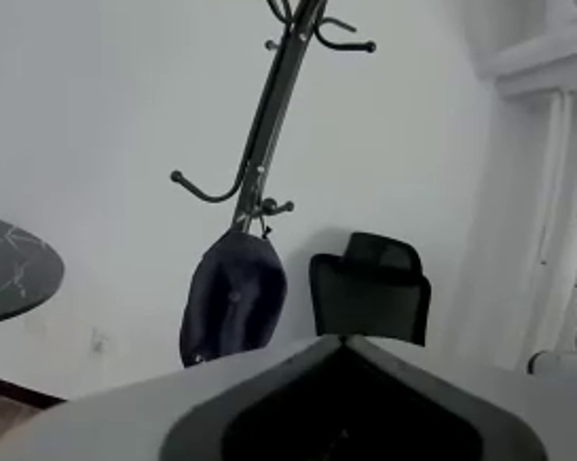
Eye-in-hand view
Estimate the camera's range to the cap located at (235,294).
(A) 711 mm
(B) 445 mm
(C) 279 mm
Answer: B
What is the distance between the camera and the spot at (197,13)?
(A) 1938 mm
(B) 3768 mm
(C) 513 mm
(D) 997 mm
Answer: D
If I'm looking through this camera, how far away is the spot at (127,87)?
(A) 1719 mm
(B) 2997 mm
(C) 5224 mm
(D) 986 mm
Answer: D
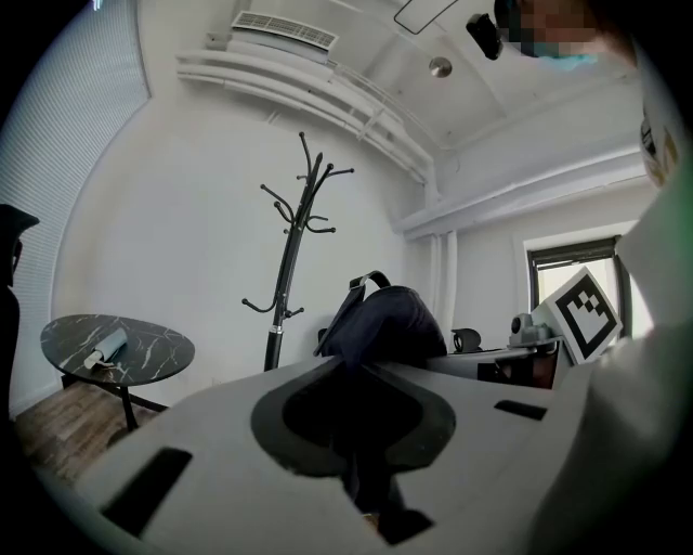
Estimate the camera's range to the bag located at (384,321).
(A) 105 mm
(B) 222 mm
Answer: A
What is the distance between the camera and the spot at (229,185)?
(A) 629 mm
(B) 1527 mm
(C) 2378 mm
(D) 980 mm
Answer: D
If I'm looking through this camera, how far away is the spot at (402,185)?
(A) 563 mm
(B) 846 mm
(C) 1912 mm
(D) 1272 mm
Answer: C
